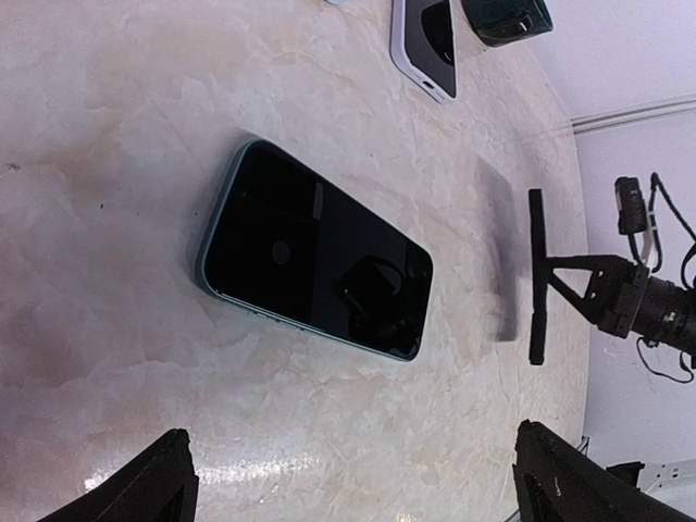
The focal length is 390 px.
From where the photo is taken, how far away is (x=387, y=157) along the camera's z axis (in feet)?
0.775

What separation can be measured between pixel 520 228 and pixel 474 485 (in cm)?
26.8

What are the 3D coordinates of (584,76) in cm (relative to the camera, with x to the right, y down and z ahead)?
(48.3, -38.0, 62.3)

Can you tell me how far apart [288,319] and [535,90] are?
0.587 metres

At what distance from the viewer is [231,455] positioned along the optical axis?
5.70 inches

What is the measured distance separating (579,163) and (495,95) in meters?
0.565

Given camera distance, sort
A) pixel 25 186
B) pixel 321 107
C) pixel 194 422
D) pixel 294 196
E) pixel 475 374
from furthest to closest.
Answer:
pixel 475 374, pixel 321 107, pixel 294 196, pixel 194 422, pixel 25 186

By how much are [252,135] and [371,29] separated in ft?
0.466

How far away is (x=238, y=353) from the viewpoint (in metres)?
0.154

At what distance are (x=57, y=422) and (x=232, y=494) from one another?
81 mm

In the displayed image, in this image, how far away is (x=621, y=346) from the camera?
2.183ft

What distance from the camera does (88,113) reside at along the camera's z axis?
0.114 metres

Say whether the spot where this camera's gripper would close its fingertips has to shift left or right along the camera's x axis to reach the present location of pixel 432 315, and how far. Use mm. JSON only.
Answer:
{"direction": "right", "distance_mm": 55}

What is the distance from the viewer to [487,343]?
0.312 m

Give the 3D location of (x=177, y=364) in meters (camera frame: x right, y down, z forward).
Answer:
(-0.066, 0.040, 0.134)

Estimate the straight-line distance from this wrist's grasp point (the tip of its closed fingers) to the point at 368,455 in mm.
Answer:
123

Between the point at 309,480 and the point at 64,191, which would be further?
the point at 309,480

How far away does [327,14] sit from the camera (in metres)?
0.209

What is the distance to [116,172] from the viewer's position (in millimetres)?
123

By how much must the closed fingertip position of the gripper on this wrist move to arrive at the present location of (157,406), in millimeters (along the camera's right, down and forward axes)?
(-74, 4, 32)

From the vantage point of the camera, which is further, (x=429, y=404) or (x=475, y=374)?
(x=475, y=374)

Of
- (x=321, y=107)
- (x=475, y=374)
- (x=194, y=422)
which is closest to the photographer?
(x=194, y=422)

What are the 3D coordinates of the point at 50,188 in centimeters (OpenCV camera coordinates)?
(-10.5, -2.6, 10.5)

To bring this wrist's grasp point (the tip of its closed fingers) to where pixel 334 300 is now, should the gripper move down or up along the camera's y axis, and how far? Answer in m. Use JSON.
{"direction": "up", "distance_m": 0.032}

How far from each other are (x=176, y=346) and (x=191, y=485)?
5.8cm

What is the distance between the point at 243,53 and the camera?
16.5 cm

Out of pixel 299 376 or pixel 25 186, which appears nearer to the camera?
pixel 25 186
